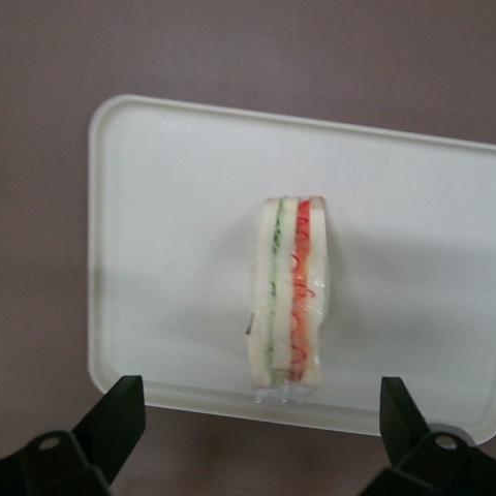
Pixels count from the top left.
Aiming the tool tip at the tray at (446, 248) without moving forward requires 13.8 cm to the right and 2.8 cm up.
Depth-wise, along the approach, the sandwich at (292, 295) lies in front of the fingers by 12.4 cm.
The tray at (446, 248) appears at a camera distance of 32.9 cm.
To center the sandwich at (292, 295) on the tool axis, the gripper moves 1.1 cm to the right and 0.2 cm up.
